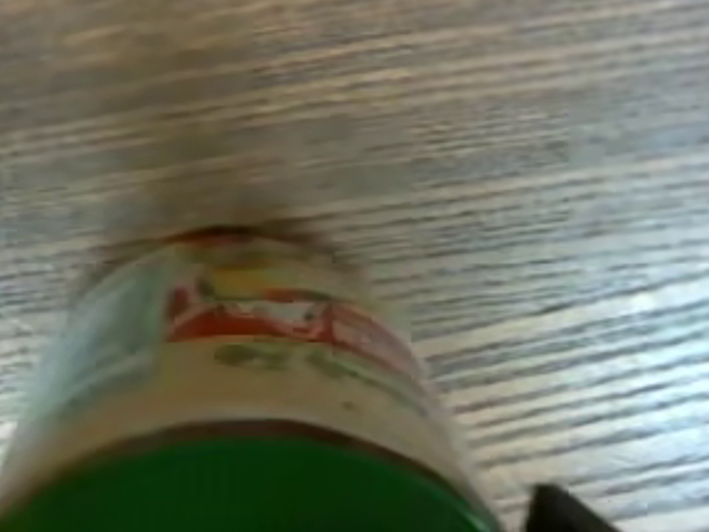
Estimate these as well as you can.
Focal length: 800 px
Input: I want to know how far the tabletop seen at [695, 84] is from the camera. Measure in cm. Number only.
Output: 13.9
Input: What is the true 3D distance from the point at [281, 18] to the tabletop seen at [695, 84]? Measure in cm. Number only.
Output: 7.0
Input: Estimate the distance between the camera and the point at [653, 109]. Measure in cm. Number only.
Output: 14.0
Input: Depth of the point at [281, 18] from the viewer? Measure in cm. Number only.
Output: 12.3
